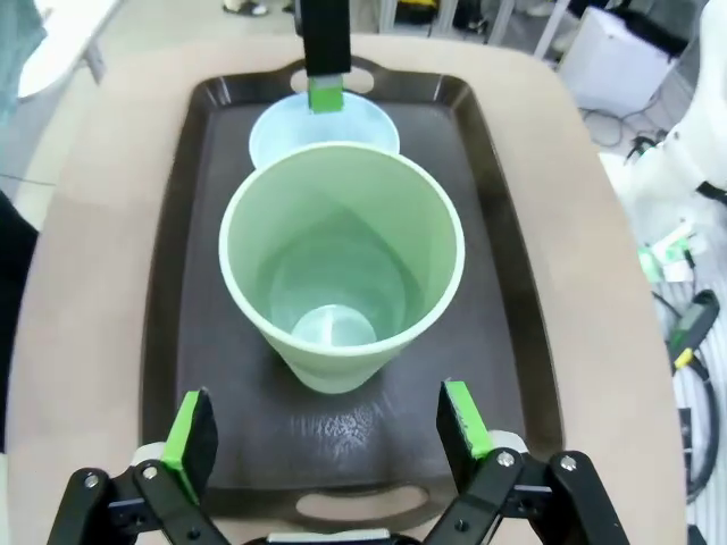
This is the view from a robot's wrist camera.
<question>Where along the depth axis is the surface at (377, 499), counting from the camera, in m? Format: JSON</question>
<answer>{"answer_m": 0.252}</answer>
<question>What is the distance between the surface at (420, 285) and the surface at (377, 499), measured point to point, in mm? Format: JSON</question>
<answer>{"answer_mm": 158}</answer>
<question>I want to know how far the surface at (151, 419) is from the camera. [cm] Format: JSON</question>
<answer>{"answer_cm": 24.2}</answer>
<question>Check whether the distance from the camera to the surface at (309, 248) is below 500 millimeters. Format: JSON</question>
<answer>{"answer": true}</answer>
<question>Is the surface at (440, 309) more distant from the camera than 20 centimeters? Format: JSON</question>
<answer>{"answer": false}</answer>
